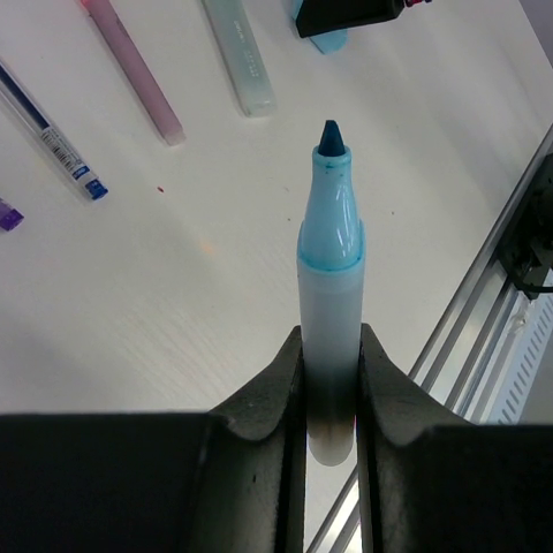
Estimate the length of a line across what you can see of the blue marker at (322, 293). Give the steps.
Actual size ≈ 1.4 cm
Endpoints: (300, 293), (362, 293)
Size in the image = 362 - 300 = 62 px
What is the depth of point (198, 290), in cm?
24.7
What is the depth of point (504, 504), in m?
0.03
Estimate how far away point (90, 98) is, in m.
0.23
